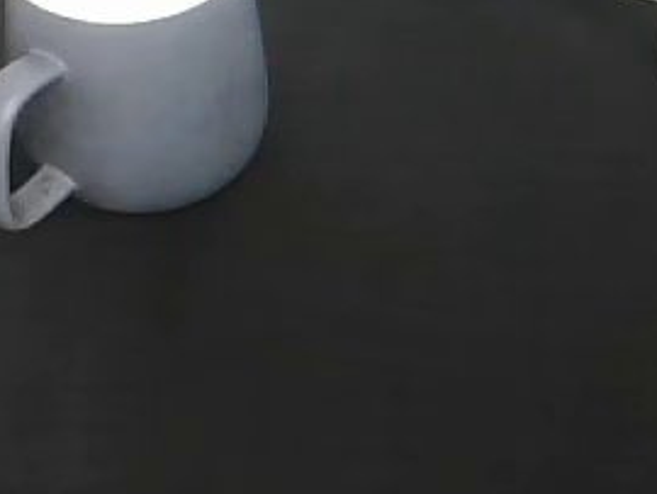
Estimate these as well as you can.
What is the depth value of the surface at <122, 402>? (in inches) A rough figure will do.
13
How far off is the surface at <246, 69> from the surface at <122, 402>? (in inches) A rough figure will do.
5
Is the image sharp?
No, it's rather soft and low-resolution.
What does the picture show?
A grey mug with a bright white area at its top sits on a plain dark surface, partly cut off at the upper left.
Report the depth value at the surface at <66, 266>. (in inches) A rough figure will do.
15
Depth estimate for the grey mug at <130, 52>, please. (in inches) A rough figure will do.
14
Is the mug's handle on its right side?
No, it's on the left side.
